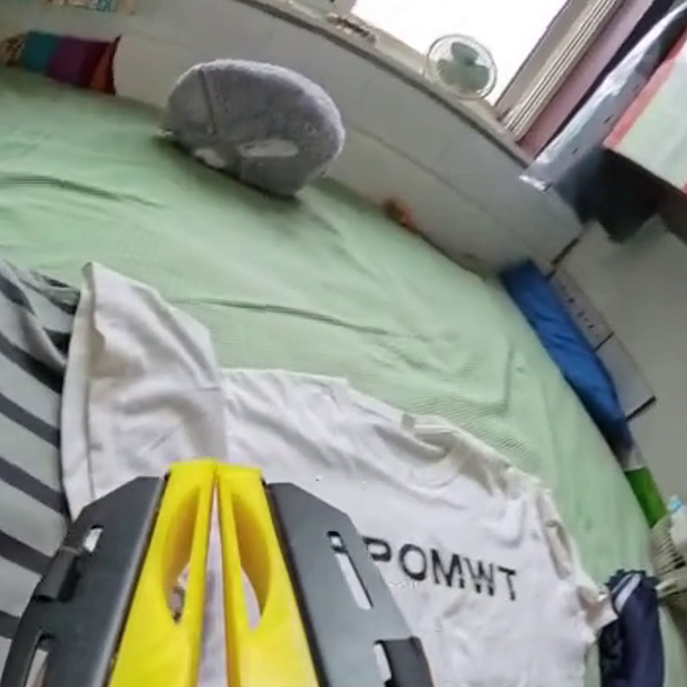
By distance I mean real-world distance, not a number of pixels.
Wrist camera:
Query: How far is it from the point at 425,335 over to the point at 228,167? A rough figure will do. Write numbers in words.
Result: seventy-two centimetres
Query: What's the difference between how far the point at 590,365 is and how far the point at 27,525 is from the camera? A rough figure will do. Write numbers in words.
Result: one hundred forty-one centimetres
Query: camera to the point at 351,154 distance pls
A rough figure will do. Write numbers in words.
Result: one hundred seventy-five centimetres
